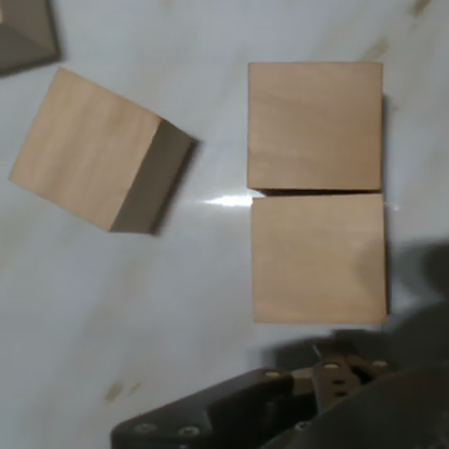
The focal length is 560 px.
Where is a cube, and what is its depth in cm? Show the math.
Position in the image: (102, 150)
Endpoints: (34, 123), (168, 190)
Apparent size = √((168 - 34)² + (190 - 123)²) = 150 px
Real size ≈ 6.4 cm
Distance = focal length × real size / apparent size = 560 × 6.4 / 150 = 23.9 cm
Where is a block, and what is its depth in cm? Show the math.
Position in the image: (313, 99)
Endpoints: (248, 126), (381, 126)
Apparent size = 381 - 248 = 133 px
Real size ≈ 4.9 cm
Distance = focal length × real size / apparent size = 560 × 4.9 / 133 = 20.6 cm
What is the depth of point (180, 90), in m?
0.268
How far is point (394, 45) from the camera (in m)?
0.254
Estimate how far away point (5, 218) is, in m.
0.281
